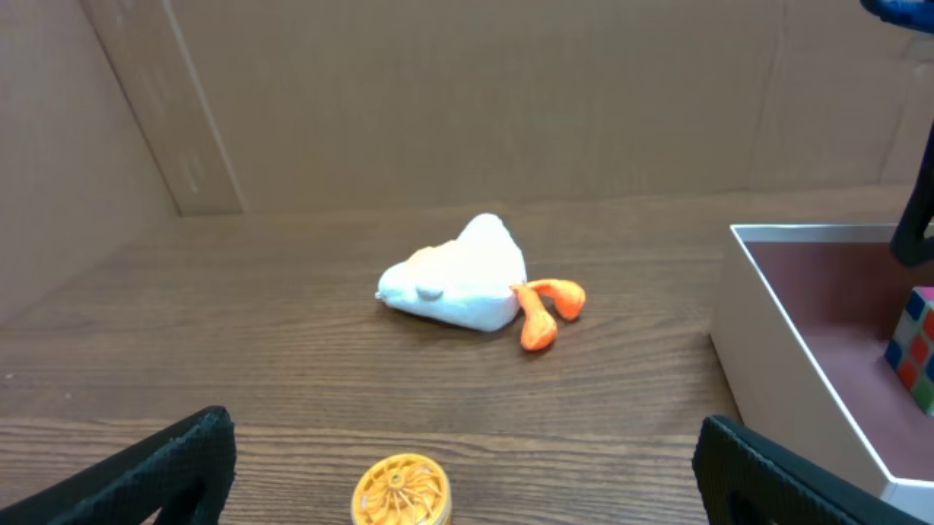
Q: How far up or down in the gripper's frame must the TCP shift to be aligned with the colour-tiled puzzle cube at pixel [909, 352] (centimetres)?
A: down 11
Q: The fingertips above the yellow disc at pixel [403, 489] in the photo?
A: yes
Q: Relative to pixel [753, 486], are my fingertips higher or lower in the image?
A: higher
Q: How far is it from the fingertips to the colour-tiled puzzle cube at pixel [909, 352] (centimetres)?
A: 34
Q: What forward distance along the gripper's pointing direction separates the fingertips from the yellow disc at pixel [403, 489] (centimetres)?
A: 10
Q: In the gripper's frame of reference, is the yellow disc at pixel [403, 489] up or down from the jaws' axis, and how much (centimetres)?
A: down 14
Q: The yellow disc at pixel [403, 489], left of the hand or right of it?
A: left
